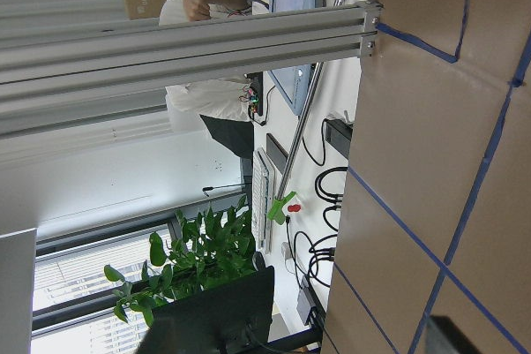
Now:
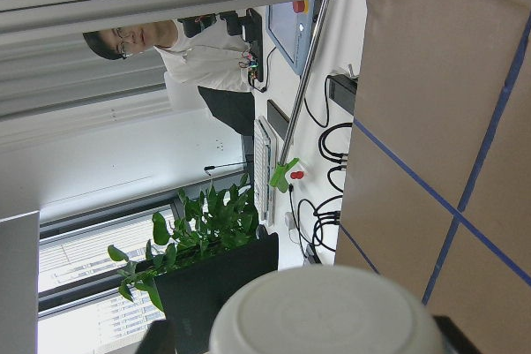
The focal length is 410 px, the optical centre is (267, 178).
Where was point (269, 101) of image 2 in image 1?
[268, 134]
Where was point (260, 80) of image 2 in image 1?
[260, 114]
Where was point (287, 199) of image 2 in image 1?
[284, 230]
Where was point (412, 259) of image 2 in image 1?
[402, 304]
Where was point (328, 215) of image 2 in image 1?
[323, 252]
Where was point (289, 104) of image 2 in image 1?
[288, 140]
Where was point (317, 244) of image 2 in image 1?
[313, 277]
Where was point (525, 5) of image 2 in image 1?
[501, 89]
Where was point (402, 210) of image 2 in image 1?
[393, 257]
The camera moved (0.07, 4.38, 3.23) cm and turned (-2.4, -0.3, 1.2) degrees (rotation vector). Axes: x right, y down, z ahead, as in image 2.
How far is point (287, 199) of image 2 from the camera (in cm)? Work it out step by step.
In image 1: (284, 230)
Lens distortion: small
Corrected for the turn = (284, 230) rotated by (2.4, 0.3, -1.2) degrees = (287, 212)
Parallax in y = 212 − 199 = 13 px
Pixels from centre = 212 − 178 = 34 px
Depth = (focal length × move down − pixels from centre × move ahead) ÷ parallax = (410 × 4.38 − 34 × 3.23) ÷ 13 = (1795.8 − 109.82) ÷ 13 = 1685.98 ÷ 13 = 129.7 cm
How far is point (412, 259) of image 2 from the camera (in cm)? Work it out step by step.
In image 1: (402, 304)
Lens distortion: small
Corrected for the turn = (402, 304) rotated by (2.4, 0.3, -1.2) degrees = (405, 283)
Parallax in y = 283 − 259 = 24 px
Pixels from centre = 283 − 178 = 105 px
Depth = (focal length × move down − pixels from centre × move ahead) ÷ parallax = (410 × 4.38 − 105 × 3.23) ÷ 24 = (1795.8 − 339.15) ÷ 24 = 1456.65 ÷ 24 = 60.7 cm
